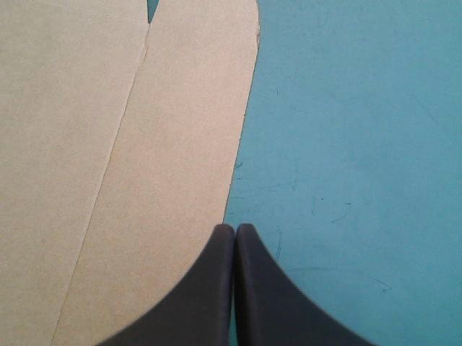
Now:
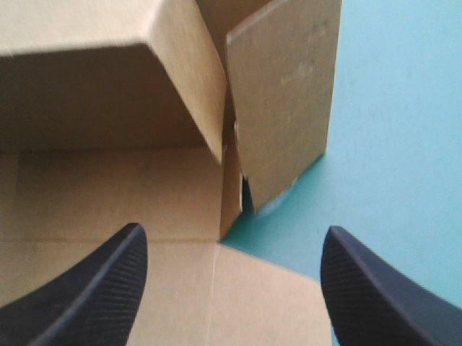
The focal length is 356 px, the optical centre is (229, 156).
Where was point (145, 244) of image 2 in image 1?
on the gripper
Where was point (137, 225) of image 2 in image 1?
on the gripper
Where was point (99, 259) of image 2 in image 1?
on the gripper
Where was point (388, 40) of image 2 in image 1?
out of view
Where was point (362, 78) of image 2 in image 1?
out of view
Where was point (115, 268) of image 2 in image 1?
on the gripper
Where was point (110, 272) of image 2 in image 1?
on the gripper
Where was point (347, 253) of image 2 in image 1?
on the gripper
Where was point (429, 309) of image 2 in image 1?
on the gripper
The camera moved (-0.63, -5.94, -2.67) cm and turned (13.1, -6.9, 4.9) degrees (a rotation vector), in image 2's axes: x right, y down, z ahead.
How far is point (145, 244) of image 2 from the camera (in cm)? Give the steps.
In image 1: it moves with the camera, so can't triangulate
Depth ≈ 12.0 cm
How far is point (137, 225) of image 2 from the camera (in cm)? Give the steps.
In image 1: it moves with the camera, so can't triangulate
Depth ≈ 11.6 cm
